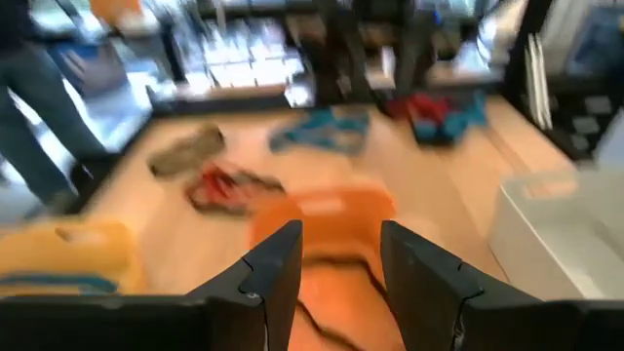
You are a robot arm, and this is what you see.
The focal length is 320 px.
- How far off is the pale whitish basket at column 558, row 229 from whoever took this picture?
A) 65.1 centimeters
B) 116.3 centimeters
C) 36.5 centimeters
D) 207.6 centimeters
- C) 36.5 centimeters
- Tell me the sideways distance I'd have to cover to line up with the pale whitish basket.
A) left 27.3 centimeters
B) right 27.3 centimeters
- B) right 27.3 centimeters
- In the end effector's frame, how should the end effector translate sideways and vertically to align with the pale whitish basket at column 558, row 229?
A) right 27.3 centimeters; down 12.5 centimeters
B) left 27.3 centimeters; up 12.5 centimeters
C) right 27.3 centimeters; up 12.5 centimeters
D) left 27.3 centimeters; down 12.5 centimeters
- A) right 27.3 centimeters; down 12.5 centimeters
